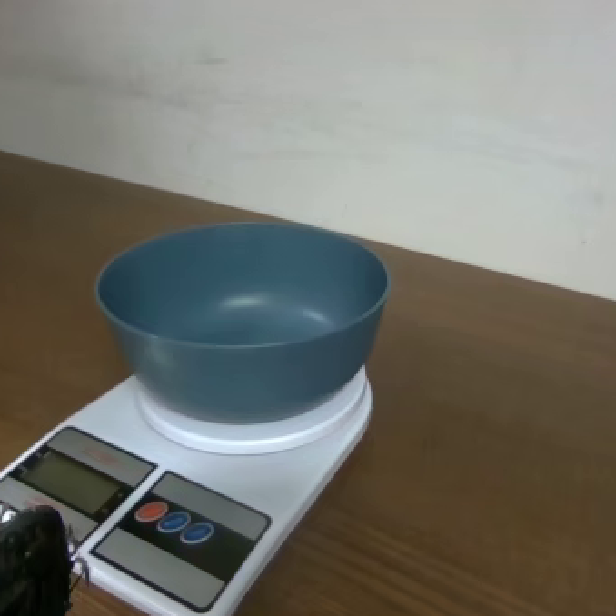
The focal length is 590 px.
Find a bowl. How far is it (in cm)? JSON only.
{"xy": [242, 302], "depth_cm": 42.4}
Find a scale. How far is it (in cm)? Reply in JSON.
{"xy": [182, 493], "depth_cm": 30.4}
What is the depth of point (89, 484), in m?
0.308
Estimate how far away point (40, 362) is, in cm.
43.3
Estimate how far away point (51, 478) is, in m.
0.311
